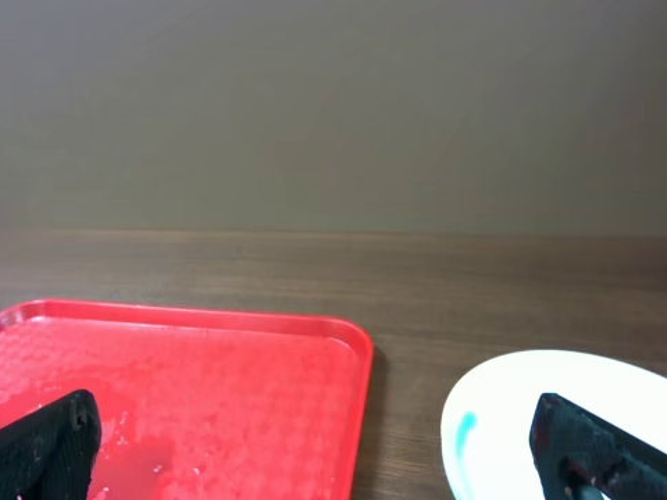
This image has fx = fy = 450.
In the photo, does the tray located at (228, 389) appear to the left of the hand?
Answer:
Yes
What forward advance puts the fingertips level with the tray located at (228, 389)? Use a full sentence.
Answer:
Along the gripper's pointing direction, the tray located at (228, 389) lies ahead of the fingertips by 21.3 centimeters.
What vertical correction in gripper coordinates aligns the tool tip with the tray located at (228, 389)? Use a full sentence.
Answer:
The up/down move of the end effector in its own frame that lines it up with the tray located at (228, 389) is 18.5 centimeters down.
